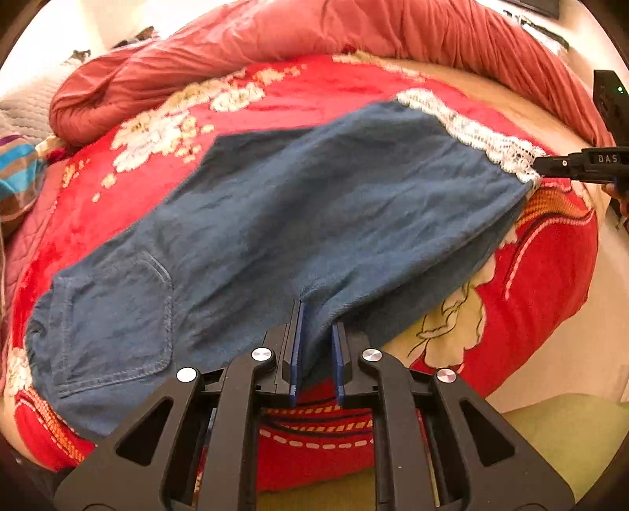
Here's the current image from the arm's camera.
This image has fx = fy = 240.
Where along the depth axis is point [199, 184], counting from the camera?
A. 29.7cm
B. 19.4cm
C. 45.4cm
B
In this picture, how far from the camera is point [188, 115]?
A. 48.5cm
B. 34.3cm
B
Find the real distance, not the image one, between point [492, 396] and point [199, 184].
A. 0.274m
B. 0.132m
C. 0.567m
A
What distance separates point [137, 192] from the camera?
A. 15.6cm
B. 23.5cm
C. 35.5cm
B
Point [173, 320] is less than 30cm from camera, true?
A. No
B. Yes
B
